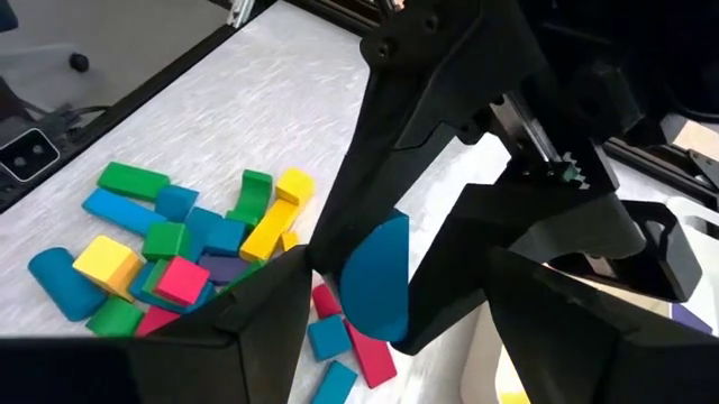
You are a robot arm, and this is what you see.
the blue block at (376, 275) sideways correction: 0.2 inches left.
